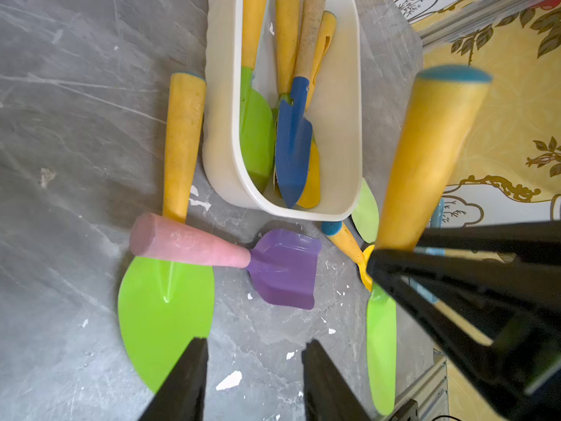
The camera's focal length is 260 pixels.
**Question:** Distance of the spot at (130, 110) relative to the spot at (489, 278), in centimetres?
**Answer:** Looks like 21.9 cm.

**Question:** Distance of the spot at (369, 127) relative to the spot at (162, 200), in centimetres?
**Answer:** Looks like 36.7 cm.

**Question:** Distance of the spot at (468, 93) relative to the spot at (245, 364), in centimetres?
**Answer:** Looks like 24.0 cm.

**Question:** Which is further off, the spot at (142, 23) or the spot at (489, 278)?
**Answer:** That would be the spot at (142, 23).

**Question:** Would you say the spot at (245, 364) is behind the spot at (130, 110), depth-wise, from the camera's view? Answer yes or no.
**Answer:** Yes.

**Question:** is the spot at (162, 200) more distant from the lens than the spot at (468, 93)
Answer yes or no.
**Answer:** Yes.

**Question:** Depth estimate for the spot at (369, 127), please. (in centimetres)
**Answer:** 44.3 cm.

